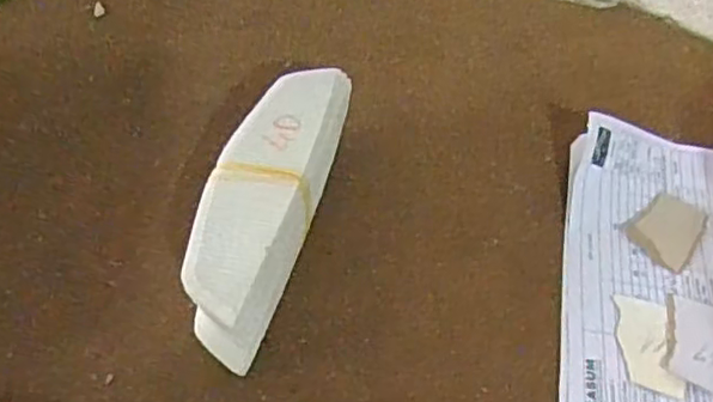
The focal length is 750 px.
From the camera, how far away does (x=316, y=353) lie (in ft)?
1.297

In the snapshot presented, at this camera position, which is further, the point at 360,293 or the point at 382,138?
the point at 382,138

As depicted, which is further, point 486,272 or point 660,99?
point 660,99

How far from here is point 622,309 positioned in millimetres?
417

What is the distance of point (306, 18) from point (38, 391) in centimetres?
30.9

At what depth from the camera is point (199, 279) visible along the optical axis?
357mm

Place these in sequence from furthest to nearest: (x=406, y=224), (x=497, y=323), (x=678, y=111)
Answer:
(x=678, y=111) → (x=406, y=224) → (x=497, y=323)

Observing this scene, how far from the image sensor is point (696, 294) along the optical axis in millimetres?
422

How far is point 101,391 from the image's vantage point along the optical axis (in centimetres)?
38.1

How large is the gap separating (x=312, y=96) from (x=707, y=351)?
0.832 ft

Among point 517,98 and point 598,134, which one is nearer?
point 598,134

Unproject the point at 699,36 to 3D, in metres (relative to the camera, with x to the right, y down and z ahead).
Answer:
(0.256, -0.123, 0.563)

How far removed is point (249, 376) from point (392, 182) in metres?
0.156

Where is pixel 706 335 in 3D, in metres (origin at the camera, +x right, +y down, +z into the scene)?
(0.187, 0.072, 0.403)

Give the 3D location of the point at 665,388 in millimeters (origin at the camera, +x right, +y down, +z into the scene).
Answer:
(159, 96, 387)

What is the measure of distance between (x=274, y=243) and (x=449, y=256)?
0.117 m

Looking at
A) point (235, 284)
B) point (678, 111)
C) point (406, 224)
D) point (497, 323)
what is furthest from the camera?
point (678, 111)

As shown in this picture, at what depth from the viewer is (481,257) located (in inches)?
17.36

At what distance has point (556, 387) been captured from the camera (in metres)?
0.387

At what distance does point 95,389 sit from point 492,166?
0.270 m

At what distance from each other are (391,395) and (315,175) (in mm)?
124

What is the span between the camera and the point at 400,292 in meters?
0.424

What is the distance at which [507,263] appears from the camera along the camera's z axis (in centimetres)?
43.8
